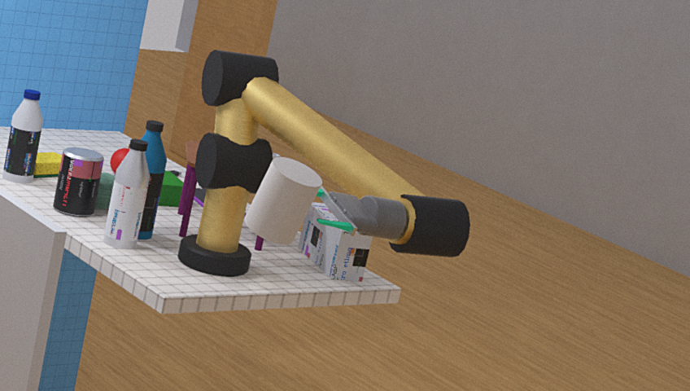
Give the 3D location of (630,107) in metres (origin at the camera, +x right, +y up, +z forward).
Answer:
(1.095, 0.336, 6.314)

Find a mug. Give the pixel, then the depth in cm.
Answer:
[282,200], 243.8 cm

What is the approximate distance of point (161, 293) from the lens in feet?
8.556

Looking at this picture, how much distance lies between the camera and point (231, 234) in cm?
277.3

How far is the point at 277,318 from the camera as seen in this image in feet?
15.100

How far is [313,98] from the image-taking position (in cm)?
766.0

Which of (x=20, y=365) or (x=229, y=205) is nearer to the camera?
(x=20, y=365)

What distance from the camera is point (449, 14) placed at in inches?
276.26

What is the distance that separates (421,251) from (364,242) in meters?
0.275

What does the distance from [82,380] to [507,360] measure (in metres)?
1.364

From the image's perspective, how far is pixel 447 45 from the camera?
7.028 metres

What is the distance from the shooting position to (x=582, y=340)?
198.24 inches

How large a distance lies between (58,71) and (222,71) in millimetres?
855

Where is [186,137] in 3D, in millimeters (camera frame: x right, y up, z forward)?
(-593, 218, 6164)

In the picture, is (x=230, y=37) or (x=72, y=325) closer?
(x=72, y=325)

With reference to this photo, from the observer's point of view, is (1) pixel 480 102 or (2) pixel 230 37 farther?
(1) pixel 480 102

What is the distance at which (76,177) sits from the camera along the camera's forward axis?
113.79 inches

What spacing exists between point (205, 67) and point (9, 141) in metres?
0.469
